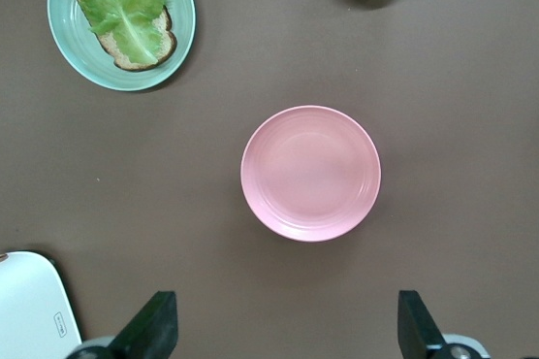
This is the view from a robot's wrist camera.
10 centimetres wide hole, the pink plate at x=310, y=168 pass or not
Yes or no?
no
